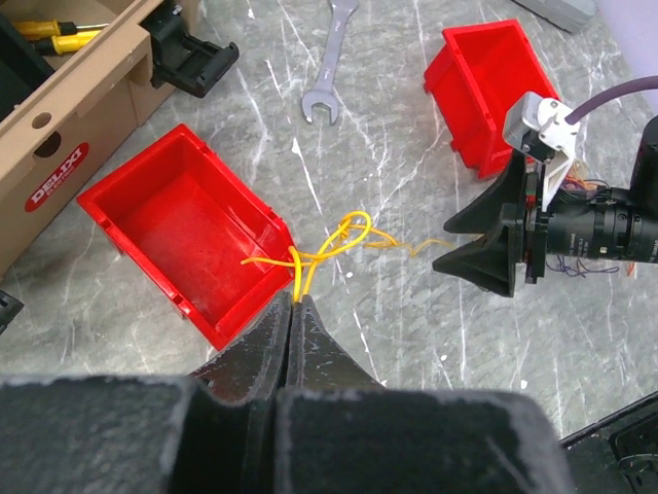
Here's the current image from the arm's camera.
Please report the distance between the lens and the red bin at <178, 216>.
approx. 46.4 centimetres
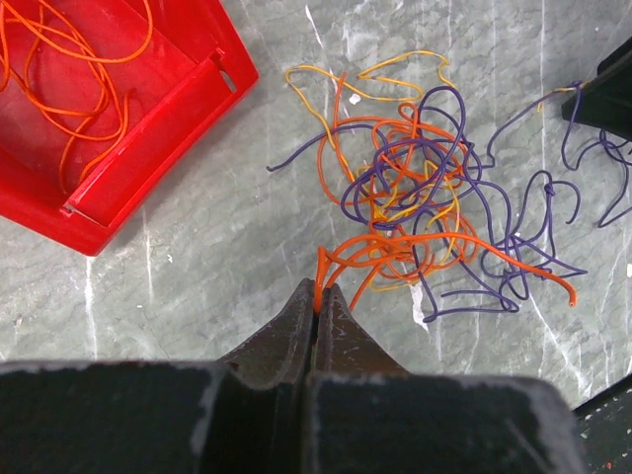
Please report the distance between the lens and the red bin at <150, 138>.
approx. 19.6 centimetres
